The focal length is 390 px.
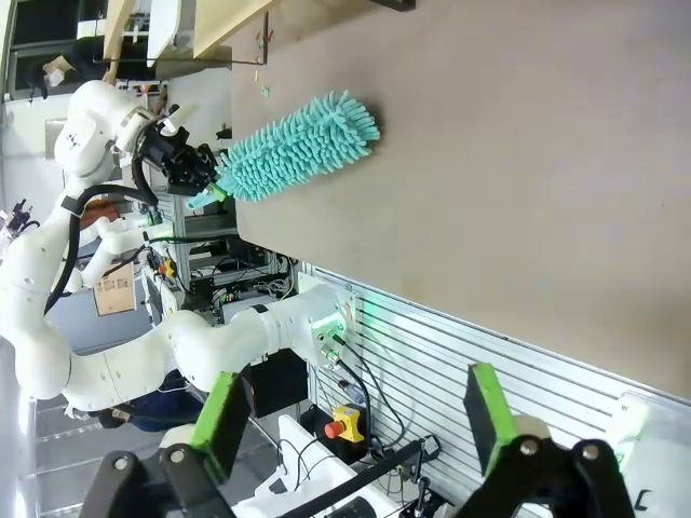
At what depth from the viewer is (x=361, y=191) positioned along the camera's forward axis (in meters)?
0.589

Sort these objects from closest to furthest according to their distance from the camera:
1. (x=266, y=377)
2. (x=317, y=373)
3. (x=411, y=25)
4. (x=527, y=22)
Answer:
(x=527, y=22) → (x=411, y=25) → (x=317, y=373) → (x=266, y=377)

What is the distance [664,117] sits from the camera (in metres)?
0.245

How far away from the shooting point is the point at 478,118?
0.406 metres

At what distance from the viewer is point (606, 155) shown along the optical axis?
302mm

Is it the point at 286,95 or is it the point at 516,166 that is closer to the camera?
the point at 516,166

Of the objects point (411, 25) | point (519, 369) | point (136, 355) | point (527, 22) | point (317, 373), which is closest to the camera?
point (527, 22)

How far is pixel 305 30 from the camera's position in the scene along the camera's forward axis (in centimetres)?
61.8

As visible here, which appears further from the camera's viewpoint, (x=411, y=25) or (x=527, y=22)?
(x=411, y=25)

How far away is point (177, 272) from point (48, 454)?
343.4cm

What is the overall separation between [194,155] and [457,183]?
0.462 meters

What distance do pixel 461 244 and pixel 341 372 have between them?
0.580 meters

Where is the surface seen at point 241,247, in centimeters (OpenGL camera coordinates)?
(-71.3, 11.8, -258.0)

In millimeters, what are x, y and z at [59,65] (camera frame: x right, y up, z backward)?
(-1765, 1231, -1698)

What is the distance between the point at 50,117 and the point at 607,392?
219.27 inches

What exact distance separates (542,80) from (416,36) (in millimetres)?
190

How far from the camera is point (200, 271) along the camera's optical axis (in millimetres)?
2477

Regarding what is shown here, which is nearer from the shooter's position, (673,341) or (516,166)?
(673,341)

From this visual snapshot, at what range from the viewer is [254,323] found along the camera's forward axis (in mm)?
803

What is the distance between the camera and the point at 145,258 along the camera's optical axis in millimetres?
2906

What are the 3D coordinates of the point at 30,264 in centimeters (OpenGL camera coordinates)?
(-49.0, 0.0, -46.4)

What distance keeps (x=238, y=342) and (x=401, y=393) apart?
36.3 centimetres

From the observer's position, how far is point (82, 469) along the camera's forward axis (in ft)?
10.089
